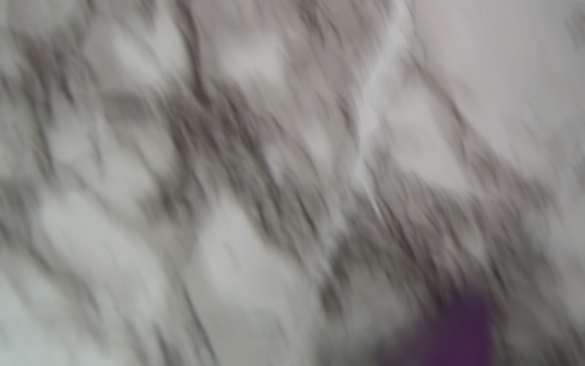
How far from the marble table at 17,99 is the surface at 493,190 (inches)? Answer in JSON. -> {"estimate_in": 4.0}
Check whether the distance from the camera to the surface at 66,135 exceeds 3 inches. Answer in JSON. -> {"estimate": true}
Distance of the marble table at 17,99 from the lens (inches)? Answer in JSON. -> {"estimate_in": 4.6}
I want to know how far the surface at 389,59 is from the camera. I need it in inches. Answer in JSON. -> {"estimate_in": 4.1}
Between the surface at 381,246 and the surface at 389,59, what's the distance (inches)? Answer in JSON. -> {"estimate_in": 1.5}
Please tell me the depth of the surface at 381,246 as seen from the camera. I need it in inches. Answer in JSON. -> {"estimate_in": 4.0}
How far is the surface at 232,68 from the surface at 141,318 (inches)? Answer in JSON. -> {"estimate_in": 2.0}
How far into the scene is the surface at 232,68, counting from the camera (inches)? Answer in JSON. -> {"estimate_in": 4.3}
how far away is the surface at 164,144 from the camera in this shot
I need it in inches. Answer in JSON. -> {"estimate_in": 4.4}
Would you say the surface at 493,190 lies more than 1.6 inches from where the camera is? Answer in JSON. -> {"estimate": true}
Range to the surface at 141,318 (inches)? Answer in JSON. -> {"estimate_in": 4.2}
